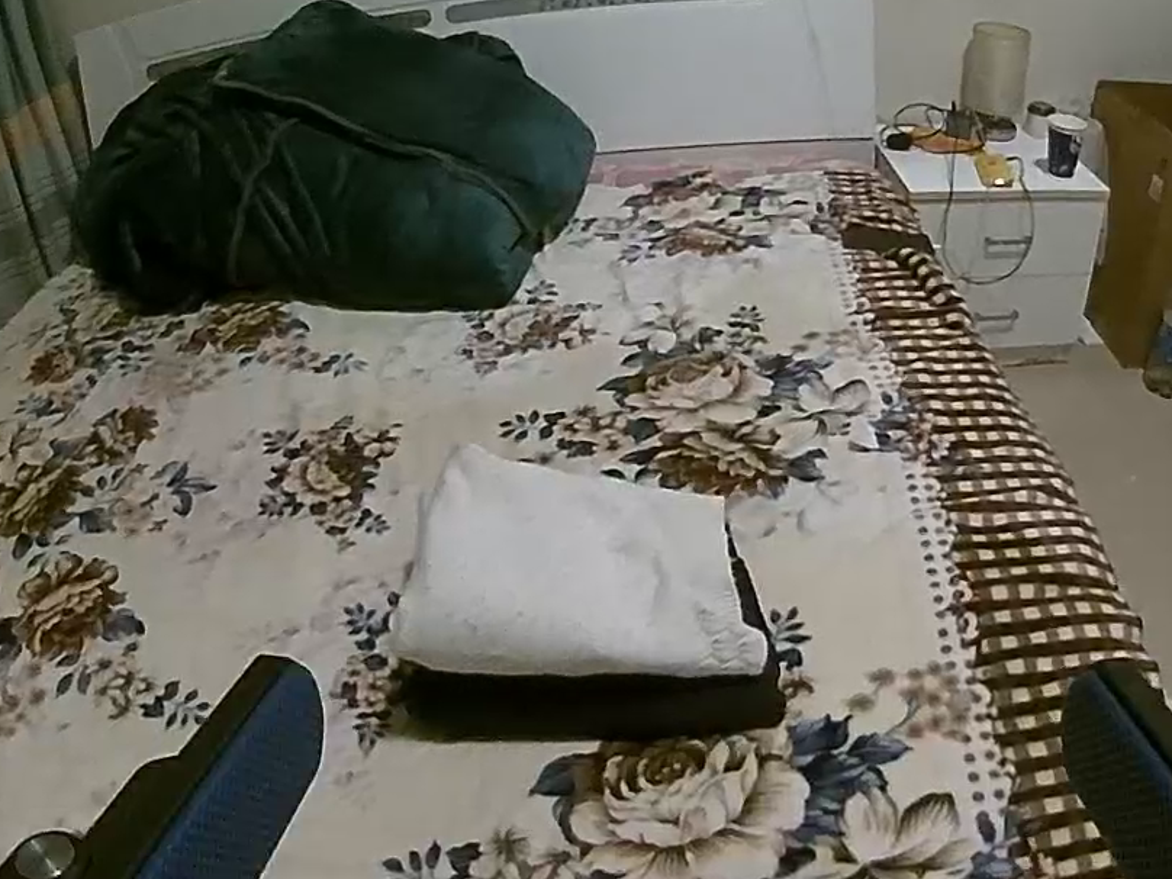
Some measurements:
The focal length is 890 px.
Is the breadth of the fuzzy white garment at pixel column 537, row 572 smaller than 13 cm? (yes/no)
Answer: no
Looking at this photo, what's the depth of the fuzzy white garment at pixel column 537, row 572, in cm? Round it. Digits only.
Answer: 70
